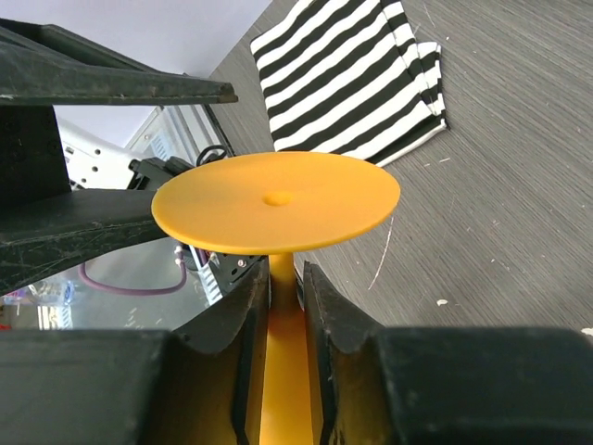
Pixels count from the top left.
The distance between the camera and the spot at (195, 257) comes out to 0.532 m.
In camera coordinates, the spot at (224, 73) has a depth of 0.593 m.
Comparing how far the spot at (456, 152) and the spot at (364, 53) are from the camera, the farther is the spot at (364, 53).
In camera coordinates, the spot at (128, 94) has a depth of 0.095 m.
Looking at the spot at (241, 31) and the spot at (53, 89), the one further back is the spot at (241, 31).
The distance separating the spot at (195, 257) and the spot at (53, 89) is roughly 0.457 m.
Straight-line distance, the spot at (128, 94) to the spot at (241, 31): 0.631 m.
